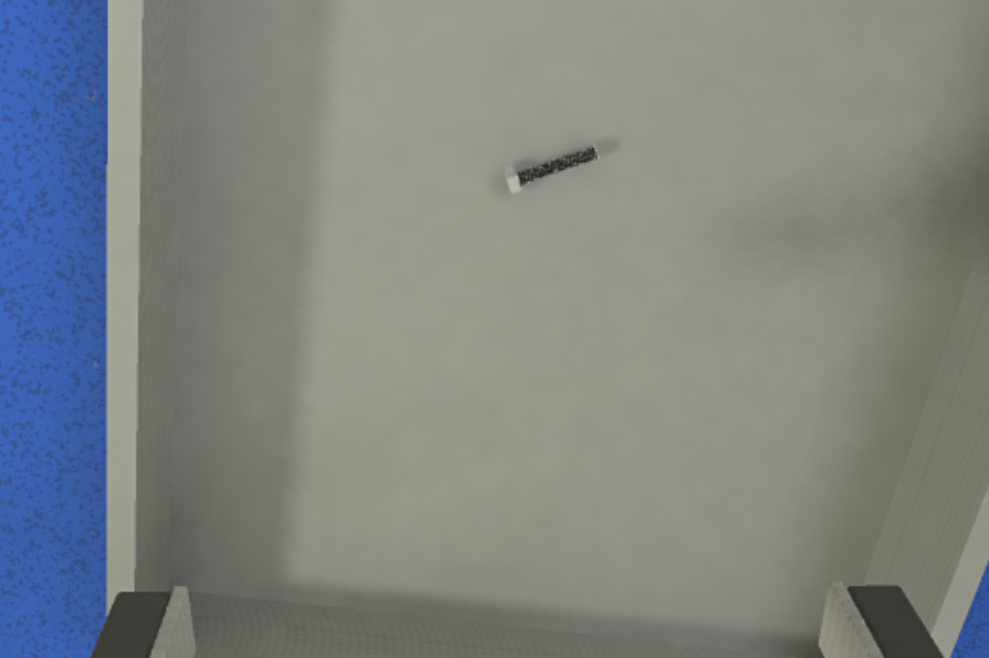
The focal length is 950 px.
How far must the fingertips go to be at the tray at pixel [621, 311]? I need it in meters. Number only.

0.104

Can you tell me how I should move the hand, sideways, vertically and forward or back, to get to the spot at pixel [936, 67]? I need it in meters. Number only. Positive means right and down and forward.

(+0.105, -0.068, +0.098)

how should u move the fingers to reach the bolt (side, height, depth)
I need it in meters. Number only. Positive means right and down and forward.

(+0.014, -0.045, +0.094)

